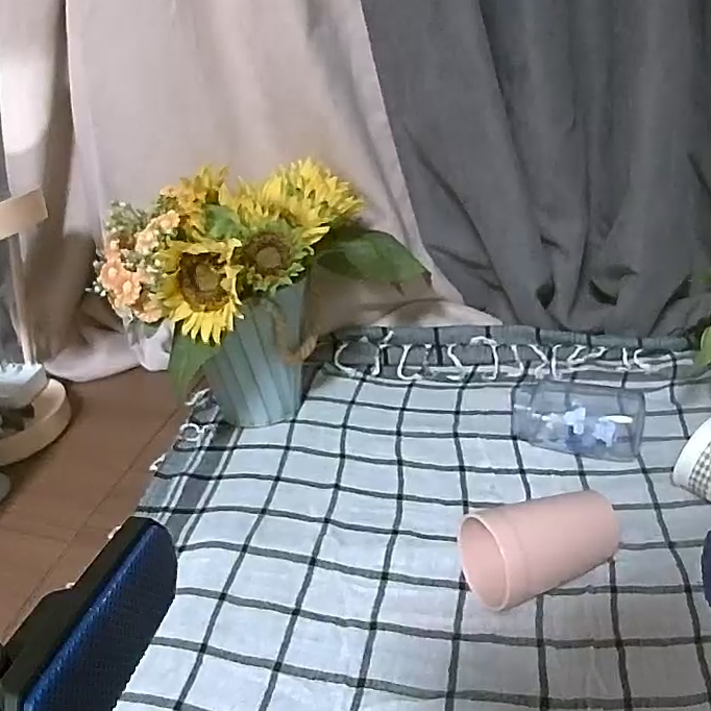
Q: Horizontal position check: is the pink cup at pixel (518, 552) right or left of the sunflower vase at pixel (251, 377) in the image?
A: right
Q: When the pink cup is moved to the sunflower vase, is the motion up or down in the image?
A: up
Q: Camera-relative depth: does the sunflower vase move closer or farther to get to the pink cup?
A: closer
